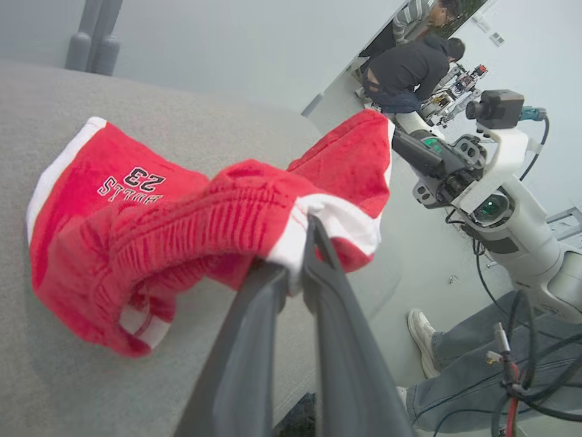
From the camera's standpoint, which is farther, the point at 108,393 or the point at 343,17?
the point at 343,17

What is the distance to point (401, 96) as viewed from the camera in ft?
8.204

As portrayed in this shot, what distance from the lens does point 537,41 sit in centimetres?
291.7

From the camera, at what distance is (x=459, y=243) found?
89.47 inches

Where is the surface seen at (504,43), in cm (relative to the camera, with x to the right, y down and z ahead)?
(231.1, -189.0, 306.1)

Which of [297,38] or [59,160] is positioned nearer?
[59,160]

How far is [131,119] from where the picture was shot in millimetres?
387

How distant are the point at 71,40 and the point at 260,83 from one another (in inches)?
24.36

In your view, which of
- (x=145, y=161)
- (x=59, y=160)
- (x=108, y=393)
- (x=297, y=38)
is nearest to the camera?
(x=108, y=393)

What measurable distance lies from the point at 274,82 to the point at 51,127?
3.073 ft

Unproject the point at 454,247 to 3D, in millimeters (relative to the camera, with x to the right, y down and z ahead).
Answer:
(1189, 209, 2155)

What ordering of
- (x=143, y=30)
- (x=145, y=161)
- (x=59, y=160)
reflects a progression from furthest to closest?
(x=143, y=30) > (x=145, y=161) > (x=59, y=160)

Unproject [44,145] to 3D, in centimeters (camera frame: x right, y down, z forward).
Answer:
(-25.5, -7.5, 29.0)

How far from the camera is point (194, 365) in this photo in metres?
0.285

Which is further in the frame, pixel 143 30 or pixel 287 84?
pixel 287 84

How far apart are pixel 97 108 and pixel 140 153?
0.097 metres

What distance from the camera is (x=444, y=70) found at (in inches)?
92.15

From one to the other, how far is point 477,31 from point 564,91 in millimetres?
1089

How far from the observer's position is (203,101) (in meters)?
0.525

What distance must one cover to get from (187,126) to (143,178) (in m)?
0.157

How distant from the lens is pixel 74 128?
32.3cm

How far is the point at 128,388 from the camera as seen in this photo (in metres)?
0.242

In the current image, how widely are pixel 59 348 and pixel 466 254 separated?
99.26 inches
